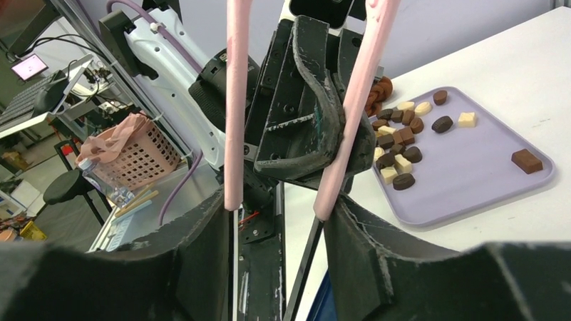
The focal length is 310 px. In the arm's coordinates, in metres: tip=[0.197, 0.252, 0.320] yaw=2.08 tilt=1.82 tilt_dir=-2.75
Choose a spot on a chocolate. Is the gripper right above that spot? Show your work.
Chocolate: at (527, 161)
Spot straight below the gripper: below the image
Gap right in the image ≈ 0.246 m
Gap up in the image ≈ 0.230 m
Image right, in the arm's axes = (cos(yaw), sin(yaw)) = (cos(2.08), sin(2.08)) = (-0.487, 0.873)
Image up, in the arm's axes = (-sin(yaw), cos(yaw)) = (-0.873, -0.487)
Move = gap right × image right + gap up × image up = 0.246 × (-0.487, 0.873) + 0.230 × (-0.873, -0.487) = (-0.321, 0.103) m
Target = tip + move = (0.197, 0.252) + (-0.321, 0.103) = (-0.124, 0.355) m
Distance to move = √((-0.321)² + 0.103²) = 0.337 m
Lined up (within 0.02 m)? 0.337 ≥ 0.02, so no
